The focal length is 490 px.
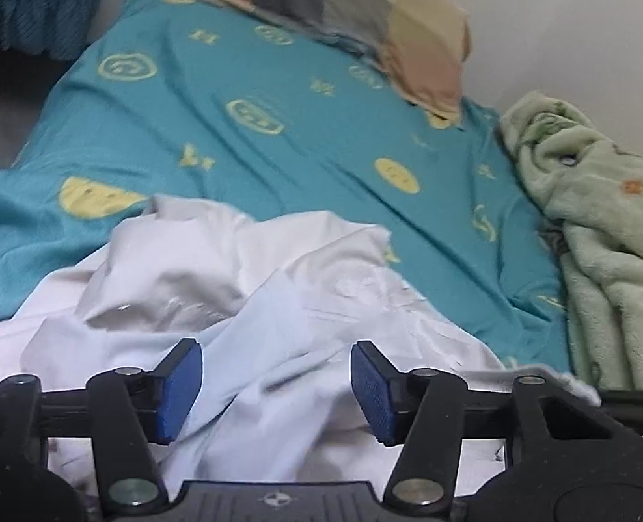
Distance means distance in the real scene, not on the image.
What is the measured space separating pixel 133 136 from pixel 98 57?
22.6 cm

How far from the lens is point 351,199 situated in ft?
1.834

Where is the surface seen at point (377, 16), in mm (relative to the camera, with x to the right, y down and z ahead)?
(144, -580, 1052)

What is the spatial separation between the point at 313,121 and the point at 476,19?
1.000 metres

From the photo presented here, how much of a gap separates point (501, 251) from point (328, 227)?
0.422 m

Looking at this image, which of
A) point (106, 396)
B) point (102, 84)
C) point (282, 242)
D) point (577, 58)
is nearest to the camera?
point (106, 396)

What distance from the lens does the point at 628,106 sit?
1.044 meters

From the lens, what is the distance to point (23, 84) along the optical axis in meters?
1.070

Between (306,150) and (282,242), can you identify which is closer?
(282,242)

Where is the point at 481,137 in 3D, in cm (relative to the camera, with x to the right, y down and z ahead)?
(38.1, -28.5, 107.8)

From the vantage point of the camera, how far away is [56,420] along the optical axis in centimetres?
8.4

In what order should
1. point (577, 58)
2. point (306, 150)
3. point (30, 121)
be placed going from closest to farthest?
point (306, 150) → point (30, 121) → point (577, 58)

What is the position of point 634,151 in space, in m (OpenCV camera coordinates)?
(0.793, -0.259, 1.012)

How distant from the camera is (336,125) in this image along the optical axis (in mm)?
700

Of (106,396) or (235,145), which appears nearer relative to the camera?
(106,396)

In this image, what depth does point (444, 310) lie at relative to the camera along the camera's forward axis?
1.632ft

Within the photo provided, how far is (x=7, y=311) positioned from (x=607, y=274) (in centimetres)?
68.5

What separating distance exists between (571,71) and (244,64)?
3.540 feet

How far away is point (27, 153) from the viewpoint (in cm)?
39.4

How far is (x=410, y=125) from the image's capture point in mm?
901

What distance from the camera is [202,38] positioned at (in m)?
0.718

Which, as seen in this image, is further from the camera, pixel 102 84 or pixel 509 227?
pixel 509 227

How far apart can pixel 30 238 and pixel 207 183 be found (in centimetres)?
18.1
